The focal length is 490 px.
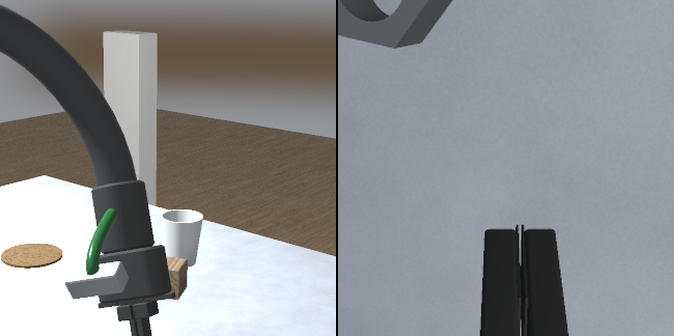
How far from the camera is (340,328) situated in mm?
155

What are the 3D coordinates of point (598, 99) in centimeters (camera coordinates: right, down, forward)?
(2.1, -1.6, 10.9)

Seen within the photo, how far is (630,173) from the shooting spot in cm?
11.2

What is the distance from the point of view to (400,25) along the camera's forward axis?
0.102 meters

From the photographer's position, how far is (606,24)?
4.06 inches

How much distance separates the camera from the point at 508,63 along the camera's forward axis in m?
0.112

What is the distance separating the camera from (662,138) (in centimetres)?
10.8

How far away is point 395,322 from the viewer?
0.147m

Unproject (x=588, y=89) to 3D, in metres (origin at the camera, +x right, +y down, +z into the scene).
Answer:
(0.018, -0.018, 0.109)

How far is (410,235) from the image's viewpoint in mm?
136

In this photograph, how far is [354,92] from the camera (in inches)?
4.97

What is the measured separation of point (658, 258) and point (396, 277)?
0.073 meters

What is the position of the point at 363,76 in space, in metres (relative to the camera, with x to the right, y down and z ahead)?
(-0.036, -0.023, 0.124)
